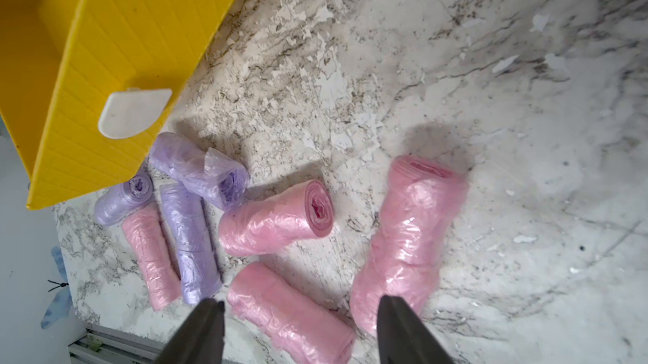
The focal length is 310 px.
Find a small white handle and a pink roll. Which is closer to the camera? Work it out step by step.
Small white handle: pixel (132, 109), depth: about 16.8 cm
Pink roll: pixel (303, 331), depth: about 21.9 cm
Compare the depths: 16.8 < 21.9
Closer: small white handle
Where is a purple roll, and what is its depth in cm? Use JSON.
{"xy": [182, 204], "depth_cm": 29.6}
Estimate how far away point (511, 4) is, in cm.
15.7
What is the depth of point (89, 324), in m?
0.603
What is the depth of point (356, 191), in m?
0.219
